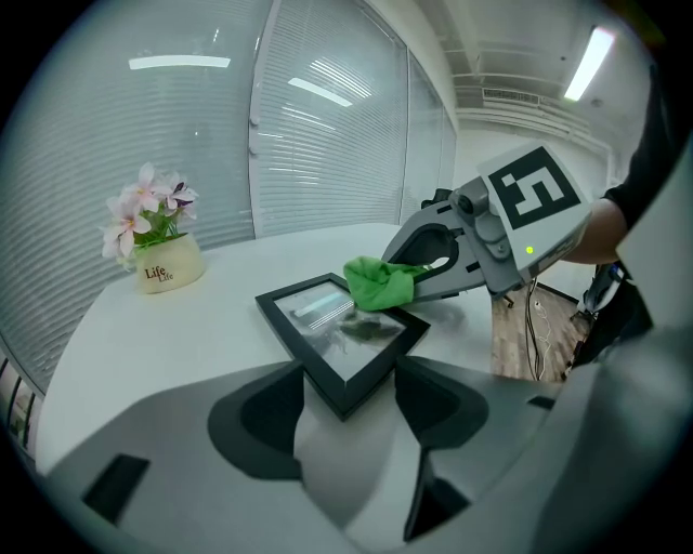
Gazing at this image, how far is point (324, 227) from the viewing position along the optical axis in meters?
0.687

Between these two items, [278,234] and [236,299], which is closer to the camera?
[236,299]

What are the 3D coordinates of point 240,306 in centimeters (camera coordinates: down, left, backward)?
(3.5, 12.6, -17.2)

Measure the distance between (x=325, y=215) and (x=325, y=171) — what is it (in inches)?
7.21

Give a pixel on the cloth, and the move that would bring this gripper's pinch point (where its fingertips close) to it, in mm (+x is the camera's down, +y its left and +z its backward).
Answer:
[378, 284], offset (-47, -22, -48)

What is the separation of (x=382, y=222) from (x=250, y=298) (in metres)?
0.979

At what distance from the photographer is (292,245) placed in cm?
41.4

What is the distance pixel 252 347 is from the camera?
0.403ft

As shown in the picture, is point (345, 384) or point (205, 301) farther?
point (205, 301)

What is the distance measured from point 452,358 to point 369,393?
0.082 metres

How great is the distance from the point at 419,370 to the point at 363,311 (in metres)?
0.104

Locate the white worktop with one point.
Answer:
[162, 346]

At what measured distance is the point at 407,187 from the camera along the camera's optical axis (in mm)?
1114

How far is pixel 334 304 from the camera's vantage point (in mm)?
176

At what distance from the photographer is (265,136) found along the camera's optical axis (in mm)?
382

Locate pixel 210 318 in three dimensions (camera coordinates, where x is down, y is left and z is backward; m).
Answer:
(0.046, 0.151, -0.147)

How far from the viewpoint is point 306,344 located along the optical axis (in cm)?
12.0

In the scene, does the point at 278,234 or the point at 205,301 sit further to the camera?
the point at 278,234

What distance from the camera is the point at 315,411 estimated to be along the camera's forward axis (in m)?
0.083
